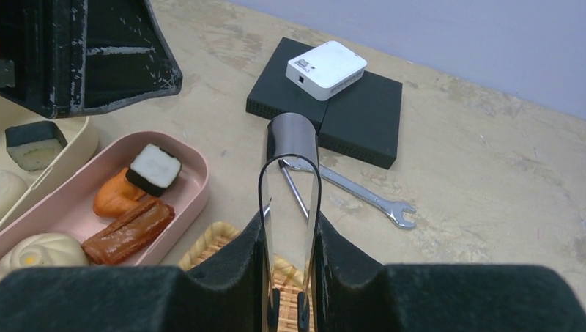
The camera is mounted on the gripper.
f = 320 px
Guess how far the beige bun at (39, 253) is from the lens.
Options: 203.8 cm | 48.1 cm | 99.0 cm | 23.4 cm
23.4 cm
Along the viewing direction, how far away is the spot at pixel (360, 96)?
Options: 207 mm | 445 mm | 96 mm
445 mm
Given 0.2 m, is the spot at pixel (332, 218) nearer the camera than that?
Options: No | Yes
No
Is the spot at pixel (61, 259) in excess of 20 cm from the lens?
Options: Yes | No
Yes
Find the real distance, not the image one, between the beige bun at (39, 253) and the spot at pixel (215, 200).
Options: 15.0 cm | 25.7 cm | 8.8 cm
15.0 cm
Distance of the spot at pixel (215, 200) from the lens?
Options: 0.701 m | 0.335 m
0.335 m
